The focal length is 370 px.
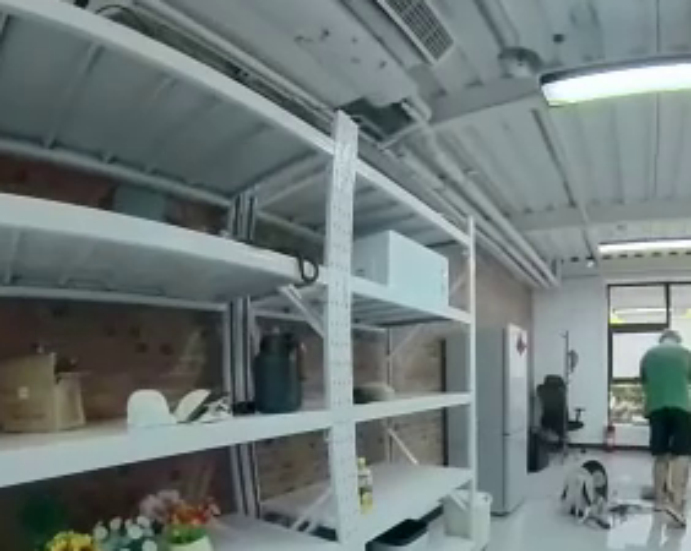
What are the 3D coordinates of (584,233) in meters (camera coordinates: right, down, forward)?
(2.704, -0.682, 3.954)

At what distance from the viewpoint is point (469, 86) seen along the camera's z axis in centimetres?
226.2

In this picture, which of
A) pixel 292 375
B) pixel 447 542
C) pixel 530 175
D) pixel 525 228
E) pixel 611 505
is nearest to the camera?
pixel 292 375

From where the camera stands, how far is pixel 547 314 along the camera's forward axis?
4934mm

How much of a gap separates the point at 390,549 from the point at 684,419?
2.245m

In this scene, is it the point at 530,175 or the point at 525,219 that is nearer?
the point at 530,175

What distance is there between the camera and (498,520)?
207.7 centimetres

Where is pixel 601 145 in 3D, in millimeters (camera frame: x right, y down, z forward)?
(1758, -1122, 2456)

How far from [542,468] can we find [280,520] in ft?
11.163

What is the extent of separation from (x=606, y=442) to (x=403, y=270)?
449.5 centimetres

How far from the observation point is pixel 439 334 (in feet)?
9.465

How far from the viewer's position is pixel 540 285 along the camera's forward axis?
5.019 metres

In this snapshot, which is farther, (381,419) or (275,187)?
(381,419)

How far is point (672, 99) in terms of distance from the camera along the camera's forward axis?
181.5 cm

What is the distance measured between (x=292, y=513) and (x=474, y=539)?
1027mm

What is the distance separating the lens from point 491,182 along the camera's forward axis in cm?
333.9

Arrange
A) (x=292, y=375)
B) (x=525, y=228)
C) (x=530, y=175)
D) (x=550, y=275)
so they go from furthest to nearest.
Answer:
1. (x=550, y=275)
2. (x=525, y=228)
3. (x=530, y=175)
4. (x=292, y=375)

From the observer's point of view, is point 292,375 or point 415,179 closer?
point 292,375

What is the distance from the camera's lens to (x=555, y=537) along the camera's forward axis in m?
1.651

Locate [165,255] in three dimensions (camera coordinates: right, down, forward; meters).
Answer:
(-0.387, -0.058, 0.867)

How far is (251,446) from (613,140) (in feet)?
9.825

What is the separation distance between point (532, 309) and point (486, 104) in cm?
385.7

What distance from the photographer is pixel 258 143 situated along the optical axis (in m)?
1.270
